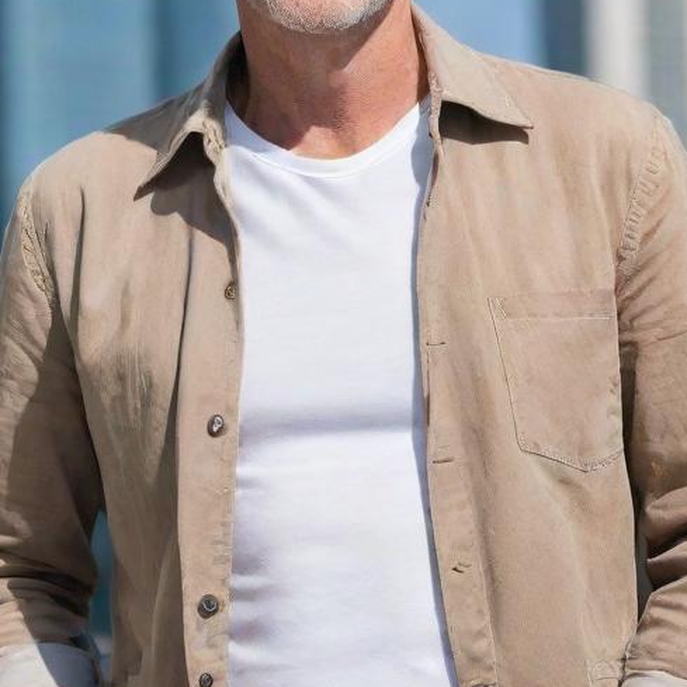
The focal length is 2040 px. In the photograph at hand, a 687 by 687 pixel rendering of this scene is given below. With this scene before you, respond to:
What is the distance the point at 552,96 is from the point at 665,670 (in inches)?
21.0

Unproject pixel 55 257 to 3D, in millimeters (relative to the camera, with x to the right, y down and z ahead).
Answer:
(-272, -81, 1935)

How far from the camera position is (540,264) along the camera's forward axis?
182 cm

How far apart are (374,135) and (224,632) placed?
476 millimetres

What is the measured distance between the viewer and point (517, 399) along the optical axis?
1778 millimetres

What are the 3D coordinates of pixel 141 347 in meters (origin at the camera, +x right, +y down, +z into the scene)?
(-0.18, 0.00, 1.86)

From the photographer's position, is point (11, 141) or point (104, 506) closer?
point (104, 506)

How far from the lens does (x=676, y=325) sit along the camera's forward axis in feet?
5.94

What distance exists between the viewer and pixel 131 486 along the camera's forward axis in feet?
6.16

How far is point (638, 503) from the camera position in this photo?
1889mm

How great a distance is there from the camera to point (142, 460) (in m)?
1.86

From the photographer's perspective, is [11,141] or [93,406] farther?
[11,141]

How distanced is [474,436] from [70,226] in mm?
449

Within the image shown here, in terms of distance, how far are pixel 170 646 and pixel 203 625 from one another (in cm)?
6

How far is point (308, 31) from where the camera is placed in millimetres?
1838

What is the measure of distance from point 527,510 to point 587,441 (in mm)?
89

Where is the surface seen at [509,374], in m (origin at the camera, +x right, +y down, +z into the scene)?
(0.14, 0.03, 1.78)

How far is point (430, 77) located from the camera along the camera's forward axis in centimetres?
188

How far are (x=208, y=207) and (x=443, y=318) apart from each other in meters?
0.26

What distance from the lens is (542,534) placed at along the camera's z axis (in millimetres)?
1766
